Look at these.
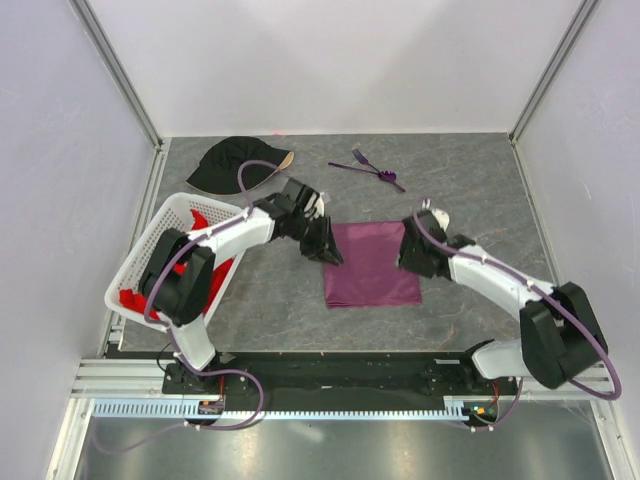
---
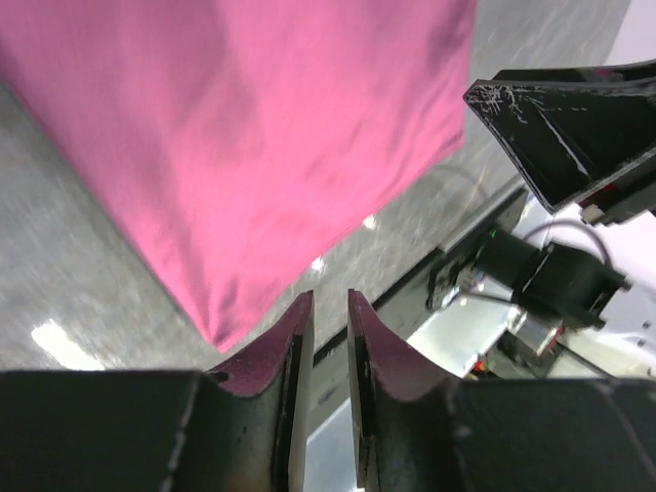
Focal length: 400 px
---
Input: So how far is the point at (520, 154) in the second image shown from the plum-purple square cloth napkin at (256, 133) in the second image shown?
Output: approximately 14 cm
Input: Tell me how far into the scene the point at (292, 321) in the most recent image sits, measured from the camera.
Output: approximately 11 cm
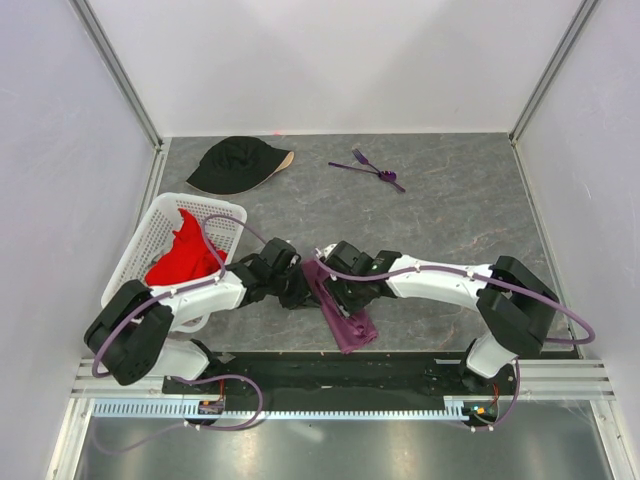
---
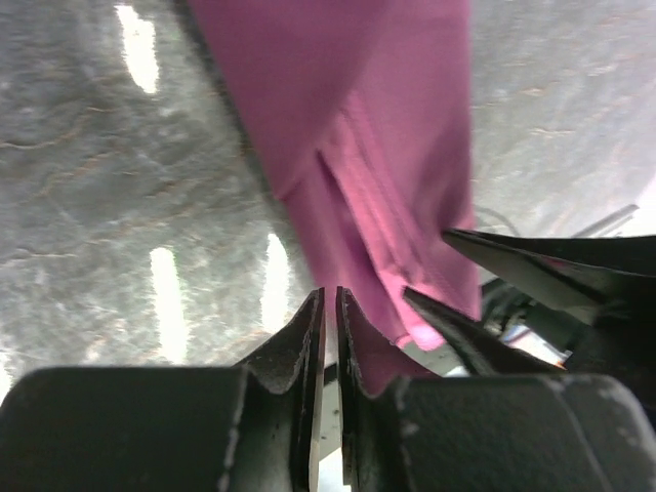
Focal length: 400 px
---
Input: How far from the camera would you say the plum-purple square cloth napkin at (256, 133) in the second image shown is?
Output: approximately 19 cm
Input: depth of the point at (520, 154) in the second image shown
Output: approximately 21 cm
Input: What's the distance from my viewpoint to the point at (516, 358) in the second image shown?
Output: approximately 379 cm
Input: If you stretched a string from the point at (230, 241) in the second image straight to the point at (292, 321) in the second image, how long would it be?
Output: approximately 11 cm
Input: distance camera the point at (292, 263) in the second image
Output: approximately 26 cm
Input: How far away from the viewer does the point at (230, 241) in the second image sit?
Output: approximately 21 cm
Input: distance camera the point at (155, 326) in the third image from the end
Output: approximately 21 cm
